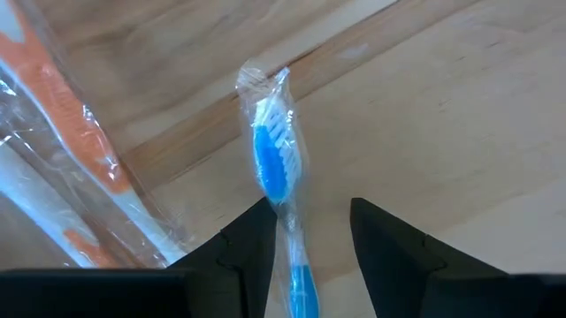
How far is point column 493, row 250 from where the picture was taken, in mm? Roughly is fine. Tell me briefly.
Roughly 124mm from the viewpoint.

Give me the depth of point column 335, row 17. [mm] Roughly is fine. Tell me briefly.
Maybe 82mm.

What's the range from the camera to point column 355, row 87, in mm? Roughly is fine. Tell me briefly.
Roughly 91mm.

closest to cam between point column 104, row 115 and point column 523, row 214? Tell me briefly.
Point column 104, row 115.

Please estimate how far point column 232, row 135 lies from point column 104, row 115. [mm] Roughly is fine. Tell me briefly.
The distance is about 39mm.

